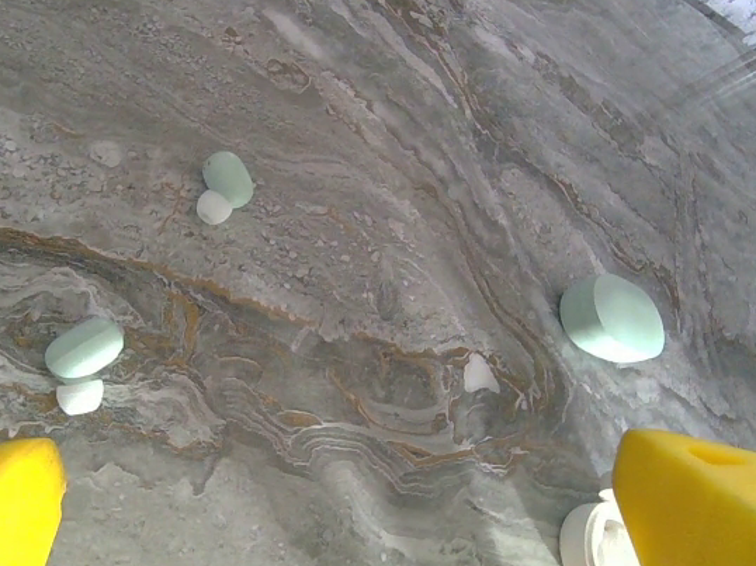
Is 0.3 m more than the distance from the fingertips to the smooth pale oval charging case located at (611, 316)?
Yes.
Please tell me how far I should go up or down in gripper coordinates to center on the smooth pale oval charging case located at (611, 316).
Down: 0.072 m.
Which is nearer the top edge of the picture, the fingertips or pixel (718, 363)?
Pixel (718, 363).
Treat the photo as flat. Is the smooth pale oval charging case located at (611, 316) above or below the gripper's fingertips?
Above.
